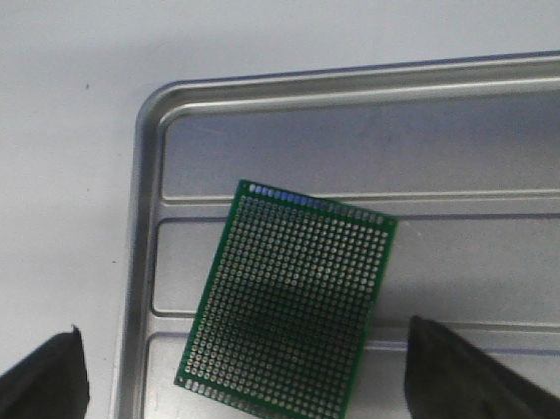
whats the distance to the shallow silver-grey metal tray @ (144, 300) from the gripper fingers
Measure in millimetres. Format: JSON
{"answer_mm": 84}
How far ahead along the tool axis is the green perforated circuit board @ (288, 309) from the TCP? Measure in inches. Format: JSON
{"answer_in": 2.3}
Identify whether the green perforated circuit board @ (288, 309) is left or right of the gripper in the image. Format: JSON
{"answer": "right"}
